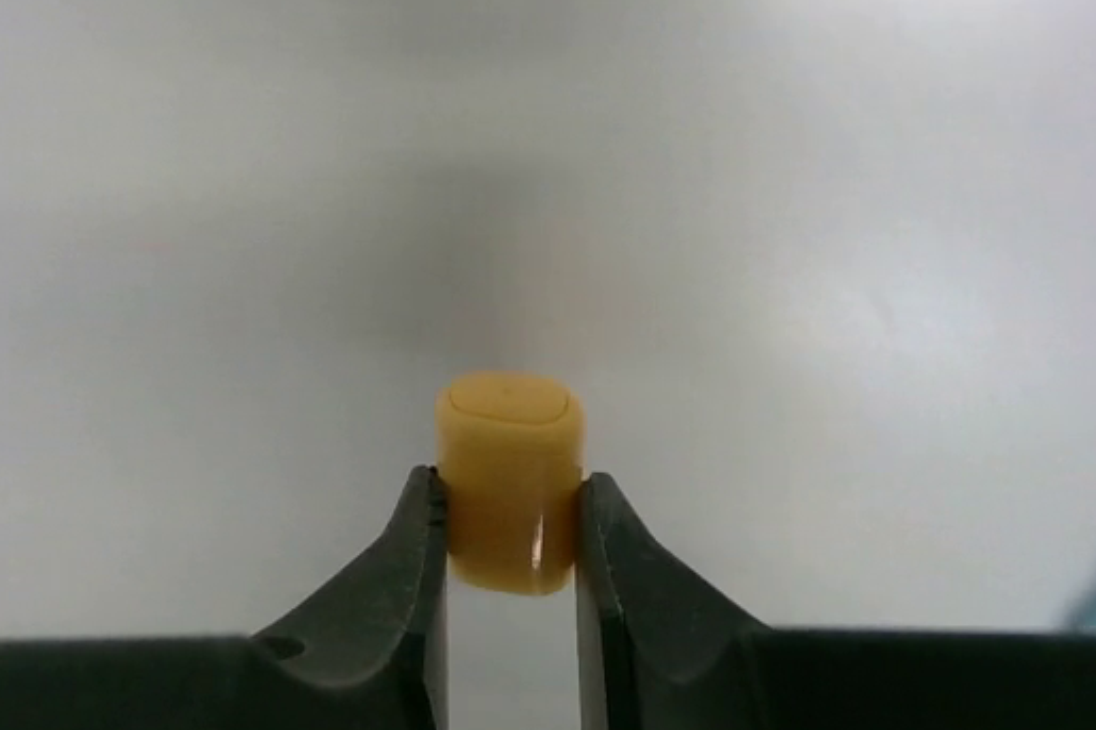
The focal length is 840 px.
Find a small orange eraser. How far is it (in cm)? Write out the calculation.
Position in the image: (511, 428)
Opposite edges: (510, 373), (510, 590)
Size in pixels = 590 - 373 = 217 px
Actual size ≈ 3.6 cm
Distance from the camera = focal length × actual size / size in pixels = 840 × 3.6 / 217 = 13.9 cm
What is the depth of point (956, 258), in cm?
15.2
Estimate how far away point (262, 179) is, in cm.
16.2
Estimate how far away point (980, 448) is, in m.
0.169
